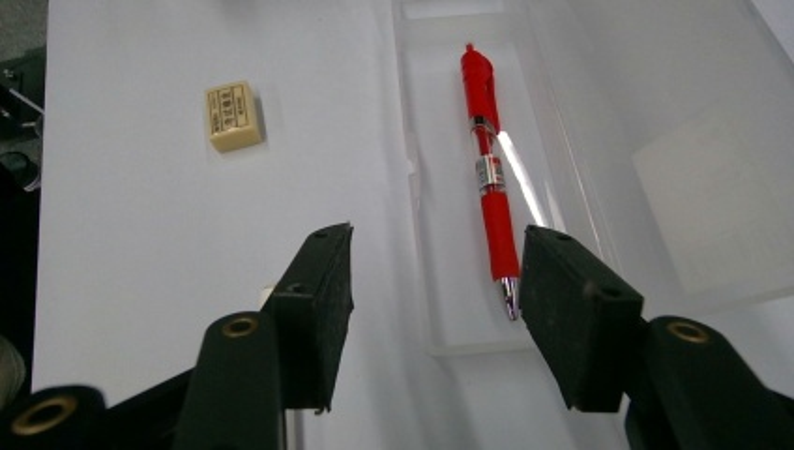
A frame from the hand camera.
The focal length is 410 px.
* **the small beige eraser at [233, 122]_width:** 2.4 cm
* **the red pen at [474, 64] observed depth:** 21.1 cm
